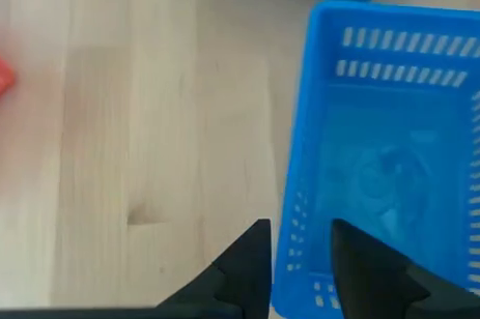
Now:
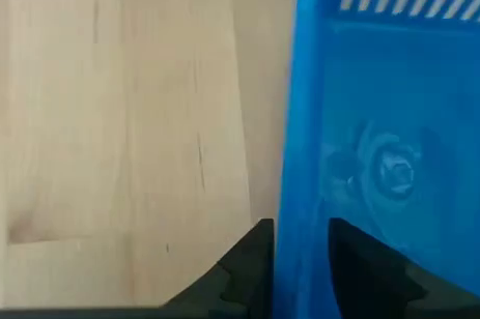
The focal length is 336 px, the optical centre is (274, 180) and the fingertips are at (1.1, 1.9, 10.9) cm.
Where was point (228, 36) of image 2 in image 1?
[265, 93]
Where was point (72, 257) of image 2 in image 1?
[166, 233]
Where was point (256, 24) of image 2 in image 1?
[284, 86]
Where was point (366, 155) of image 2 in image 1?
[351, 169]
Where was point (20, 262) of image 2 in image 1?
[135, 237]
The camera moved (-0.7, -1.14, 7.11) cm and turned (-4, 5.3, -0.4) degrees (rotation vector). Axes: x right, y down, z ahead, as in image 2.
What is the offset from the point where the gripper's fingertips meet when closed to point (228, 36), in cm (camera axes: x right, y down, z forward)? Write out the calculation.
Match in image 1: (265, 93)
Lens distortion: small
Without the rotation = (265, 93) rotated by (4, -5.3, 0.4) degrees = (234, 67)
Disparity in y = 67 − 36 = 31 px
Pixels from centre = 67 − 180 = -113 px
Depth = (focal length × move down − pixels from centre × move ahead) ÷ disparity = (336 × (-1.14) − (-113) × 7.11) ÷ 31 = (-383.04 − (-803.43)) ÷ 31 = 420.39 ÷ 31 = 13.6 cm
Right of the camera = (x − centre x) × depth ÷ focal length = (228 − 274) × 13.6 ÷ 336 = -1.9 cm
Down from the camera = (y − centre y) × depth ÷ focal length = (36 − 180) × 13.6 ÷ 336 = -5.8 cm
Offset = (right, down, depth) − fingertips = (-1.9, -5.8, 13.6) − (1.1, 1.9, 10.9) = (-3.0, -7.7, 2.7) cm
Between the fingers? no
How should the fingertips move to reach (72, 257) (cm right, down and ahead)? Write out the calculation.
Match in image 1: (166, 233)
Lens distortion: small
Without the rotation = (166, 233) rotated by (4, -5.3, 0.4) degrees = (131, 210)
Disparity in x = 131 − 72 = 59 px
Pixels from centre = 131 − 274 = -143 px
Depth = (focal length × move right − pixels from centre × move ahead) ÷ disparity = (336 × (-0.7) − (-143) × 7.11) ÷ 59 = (-235.2 − (-1016.73)) ÷ 59 = 781.53 ÷ 59 = 13.2 cm
Right of the camera = (x − centre x) × depth ÷ focal length = (72 − 274) × 13.2 ÷ 336 = -7.9 cm
Down from the camera = (y − centre y) × depth ÷ focal length = (257 − 180) × 13.2 ÷ 336 = 3.0 cm
Offset = (right, down, depth) − fingertips = (-7.9, 3.0, 13.2) − (1.1, 1.9, 10.9) = (-9.0, 1.1, 2.3) cm
Between the fingers? no
